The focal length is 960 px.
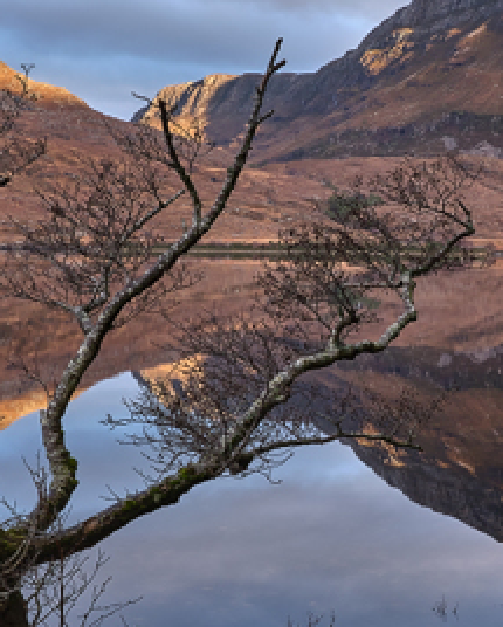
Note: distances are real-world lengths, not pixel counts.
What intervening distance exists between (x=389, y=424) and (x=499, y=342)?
2440 cm

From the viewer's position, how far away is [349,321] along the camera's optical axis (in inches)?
481

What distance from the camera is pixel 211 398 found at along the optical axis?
20.5 meters

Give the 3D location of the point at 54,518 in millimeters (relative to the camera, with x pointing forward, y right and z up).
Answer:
(11212, -2259, -2382)

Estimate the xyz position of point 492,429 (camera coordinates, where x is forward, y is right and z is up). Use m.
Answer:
(28.31, 7.31, -3.50)

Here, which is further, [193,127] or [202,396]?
[202,396]

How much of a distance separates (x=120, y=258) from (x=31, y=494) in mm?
8390

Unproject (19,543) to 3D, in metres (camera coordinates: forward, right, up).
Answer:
(10.99, -2.61, -2.62)

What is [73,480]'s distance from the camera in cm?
1194

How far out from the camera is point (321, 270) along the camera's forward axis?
20847 millimetres

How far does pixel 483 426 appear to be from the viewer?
2862cm

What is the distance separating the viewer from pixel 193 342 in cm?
2226

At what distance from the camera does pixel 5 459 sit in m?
25.0

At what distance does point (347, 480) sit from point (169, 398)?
4.96m

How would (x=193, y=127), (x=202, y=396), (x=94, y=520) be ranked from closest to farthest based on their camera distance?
(x=94, y=520) → (x=193, y=127) → (x=202, y=396)

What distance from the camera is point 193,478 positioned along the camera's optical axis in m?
11.5

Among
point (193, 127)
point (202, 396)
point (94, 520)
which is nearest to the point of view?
point (94, 520)

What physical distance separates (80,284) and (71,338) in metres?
34.7

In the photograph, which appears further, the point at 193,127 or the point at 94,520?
the point at 193,127

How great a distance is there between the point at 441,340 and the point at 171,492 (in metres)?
39.5

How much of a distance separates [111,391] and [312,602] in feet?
69.9

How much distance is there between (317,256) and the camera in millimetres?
20495

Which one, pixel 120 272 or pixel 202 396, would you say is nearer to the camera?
pixel 120 272
